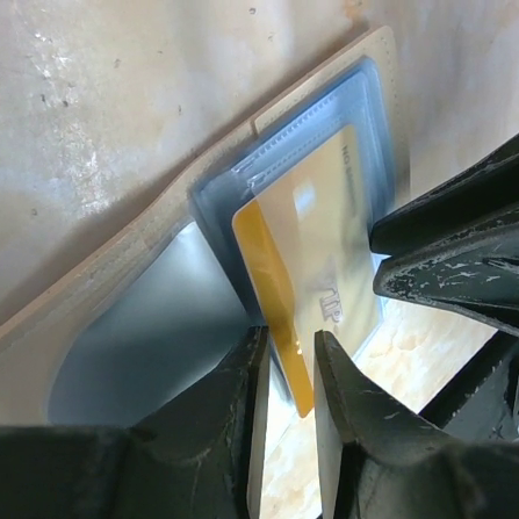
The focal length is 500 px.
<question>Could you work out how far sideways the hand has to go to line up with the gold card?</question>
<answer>Just about 0.4 cm to the right.</answer>
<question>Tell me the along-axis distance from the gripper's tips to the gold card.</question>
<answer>2.6 cm along the approach axis.</answer>
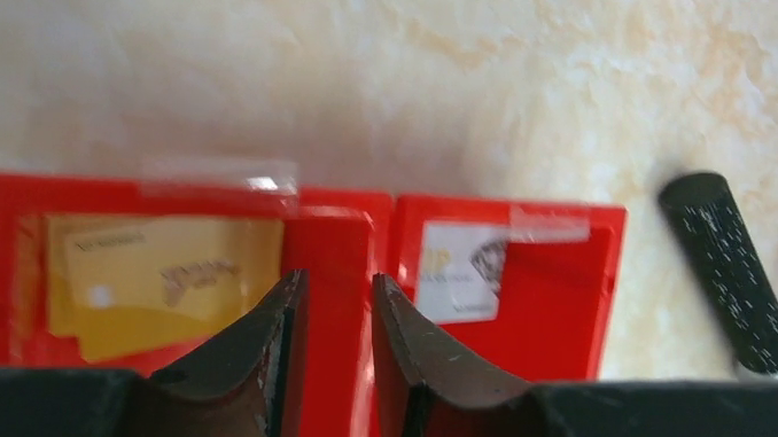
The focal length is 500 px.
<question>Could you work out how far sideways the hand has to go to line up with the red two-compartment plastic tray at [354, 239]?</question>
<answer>Just about 0.6 cm to the right.</answer>
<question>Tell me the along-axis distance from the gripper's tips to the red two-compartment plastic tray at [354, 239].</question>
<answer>2.5 cm along the approach axis.</answer>
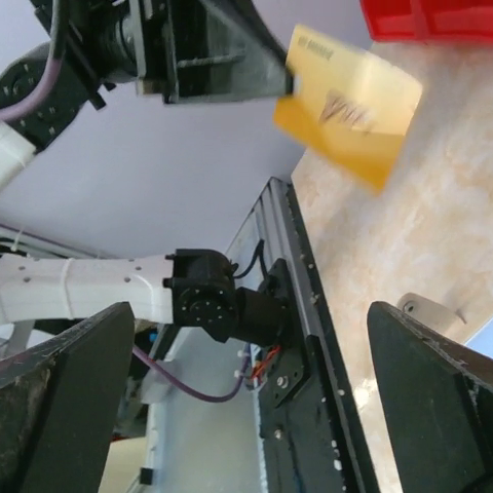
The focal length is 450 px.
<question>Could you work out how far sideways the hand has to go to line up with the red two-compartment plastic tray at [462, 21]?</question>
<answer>Just about 16.6 cm to the right.</answer>
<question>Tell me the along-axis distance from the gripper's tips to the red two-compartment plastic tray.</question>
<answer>28.7 cm along the approach axis.</answer>
